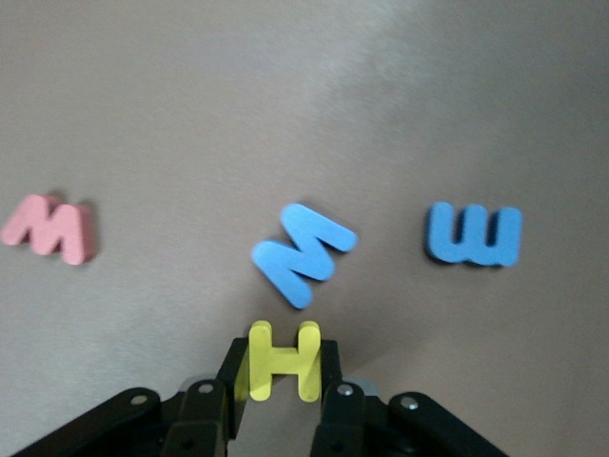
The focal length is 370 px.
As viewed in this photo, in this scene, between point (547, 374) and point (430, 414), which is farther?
point (547, 374)

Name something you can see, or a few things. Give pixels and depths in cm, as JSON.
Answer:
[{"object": "blue letters", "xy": [303, 252], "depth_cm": 15.0}]

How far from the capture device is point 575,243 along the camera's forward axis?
0.510ft

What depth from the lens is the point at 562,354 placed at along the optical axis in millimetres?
157

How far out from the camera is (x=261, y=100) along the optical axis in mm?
155

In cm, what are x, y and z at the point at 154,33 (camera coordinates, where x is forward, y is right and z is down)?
(15.5, -6.5, -8.4)

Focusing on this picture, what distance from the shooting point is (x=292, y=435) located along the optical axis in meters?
0.161

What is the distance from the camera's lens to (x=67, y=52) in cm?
15.6

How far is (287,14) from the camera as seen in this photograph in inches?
6.05

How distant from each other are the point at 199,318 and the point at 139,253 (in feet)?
0.125

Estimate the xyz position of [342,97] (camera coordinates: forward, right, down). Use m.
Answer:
(0.155, 0.015, -0.057)

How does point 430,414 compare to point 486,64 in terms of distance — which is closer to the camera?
point 430,414

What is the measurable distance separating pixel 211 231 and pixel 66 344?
3.24 inches

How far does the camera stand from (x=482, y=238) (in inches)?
5.88

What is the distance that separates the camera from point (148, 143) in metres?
0.157

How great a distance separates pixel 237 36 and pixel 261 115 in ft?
0.114

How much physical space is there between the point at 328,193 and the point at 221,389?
85 millimetres
